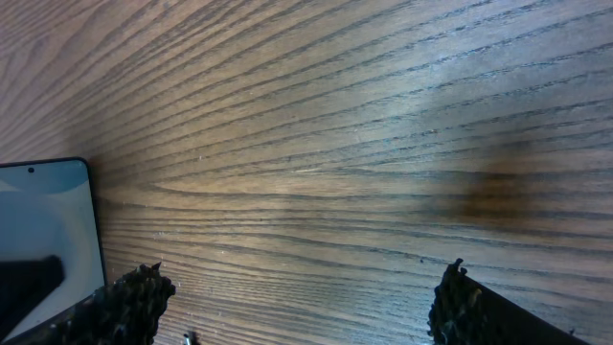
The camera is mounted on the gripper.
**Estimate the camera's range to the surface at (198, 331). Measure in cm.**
~20.2cm

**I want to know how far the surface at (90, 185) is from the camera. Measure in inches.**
~9.1in

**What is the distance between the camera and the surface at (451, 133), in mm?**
~119mm

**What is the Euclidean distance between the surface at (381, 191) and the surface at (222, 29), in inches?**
~4.5in

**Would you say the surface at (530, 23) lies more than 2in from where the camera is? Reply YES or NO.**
YES

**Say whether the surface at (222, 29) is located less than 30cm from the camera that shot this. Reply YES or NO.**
YES

